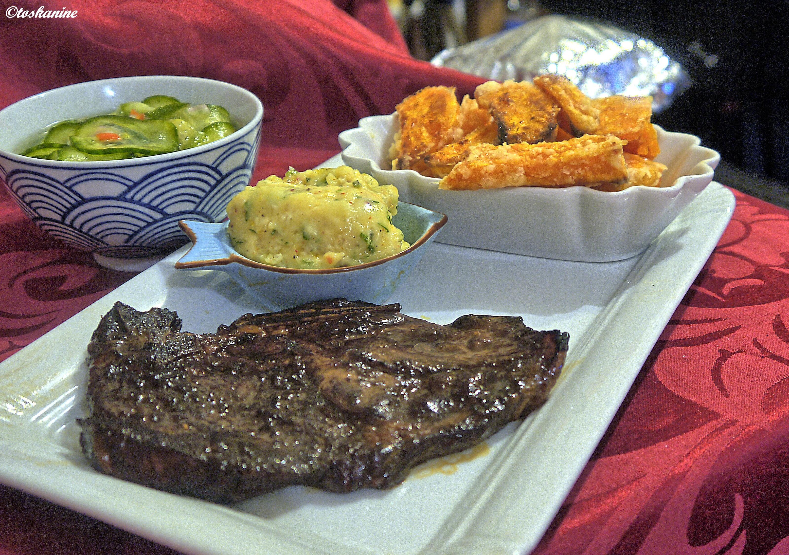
How far off is the scalloped ceramic dish at (541, 205) from whoever took this picture (inches)?
17.6 inches
How far away from the viewer does the grilled steak sit (inches)?
13.8 inches
Tell me: pixel (561, 252) or pixel (323, 429), which is nearer the camera?
pixel (323, 429)
Going by depth from the camera, is pixel (39, 262) the nearer one relative to pixel (131, 404)?
no
